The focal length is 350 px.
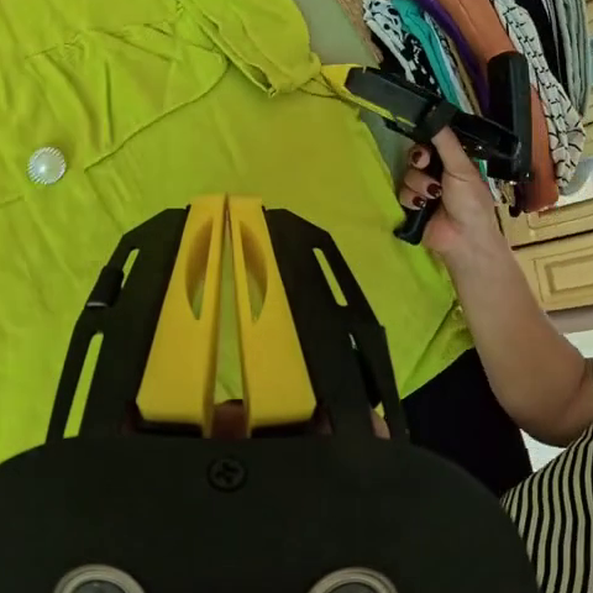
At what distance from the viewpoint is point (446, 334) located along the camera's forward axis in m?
0.472

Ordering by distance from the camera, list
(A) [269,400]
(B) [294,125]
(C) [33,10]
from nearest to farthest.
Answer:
(A) [269,400] → (C) [33,10] → (B) [294,125]

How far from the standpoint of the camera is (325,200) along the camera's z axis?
1.127ft

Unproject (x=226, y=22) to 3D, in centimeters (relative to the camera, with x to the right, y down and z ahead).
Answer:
(-5.8, -26.0, 26.1)

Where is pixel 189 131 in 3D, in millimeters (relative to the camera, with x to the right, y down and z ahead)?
(-82, -127, 241)

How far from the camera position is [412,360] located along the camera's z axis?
0.432 metres

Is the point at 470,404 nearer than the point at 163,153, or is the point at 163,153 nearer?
the point at 163,153

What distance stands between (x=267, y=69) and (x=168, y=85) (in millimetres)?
114

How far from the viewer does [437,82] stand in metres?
0.513

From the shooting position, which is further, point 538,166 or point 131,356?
point 538,166

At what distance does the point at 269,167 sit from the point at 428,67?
43.0 cm

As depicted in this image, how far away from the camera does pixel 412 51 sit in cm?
49.2

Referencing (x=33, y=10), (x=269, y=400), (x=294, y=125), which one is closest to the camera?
(x=269, y=400)

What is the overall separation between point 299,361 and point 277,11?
387 mm

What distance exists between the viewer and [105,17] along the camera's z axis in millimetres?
185

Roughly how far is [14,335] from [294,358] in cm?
17.9

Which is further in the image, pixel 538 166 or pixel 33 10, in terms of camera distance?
pixel 538 166

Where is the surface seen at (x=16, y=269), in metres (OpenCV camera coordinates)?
(-0.160, -0.007, 0.159)

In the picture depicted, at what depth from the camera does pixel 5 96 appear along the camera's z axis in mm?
143

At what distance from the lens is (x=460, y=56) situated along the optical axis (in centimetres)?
45.2

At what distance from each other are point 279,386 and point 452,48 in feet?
2.043

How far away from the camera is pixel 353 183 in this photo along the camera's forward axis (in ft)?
1.242

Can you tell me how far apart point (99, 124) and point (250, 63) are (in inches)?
6.52
